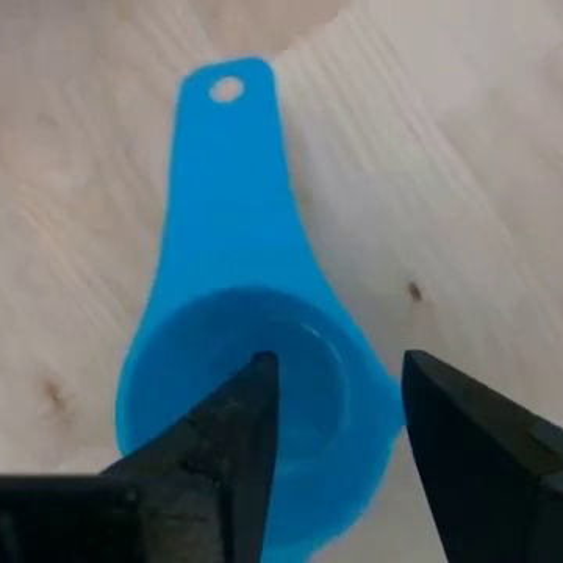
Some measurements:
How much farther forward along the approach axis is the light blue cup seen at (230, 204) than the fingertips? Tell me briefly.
About 5.8 centimetres.
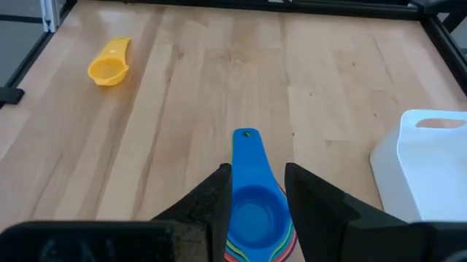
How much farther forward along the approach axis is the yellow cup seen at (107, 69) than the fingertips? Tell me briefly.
About 27.4 centimetres.
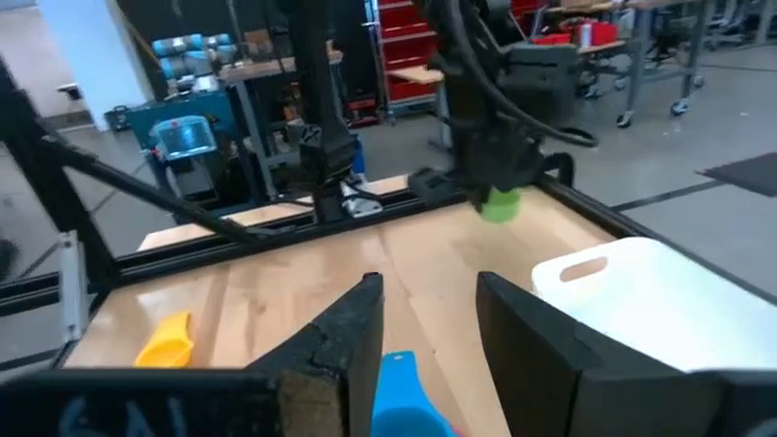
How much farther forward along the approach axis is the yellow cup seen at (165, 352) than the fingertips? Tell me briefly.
About 25.6 centimetres.
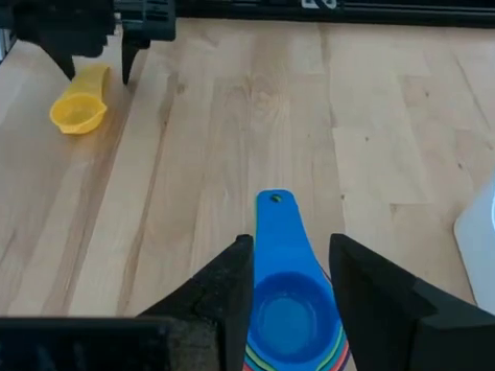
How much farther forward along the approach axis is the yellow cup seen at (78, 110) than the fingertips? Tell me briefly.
About 27.5 centimetres.
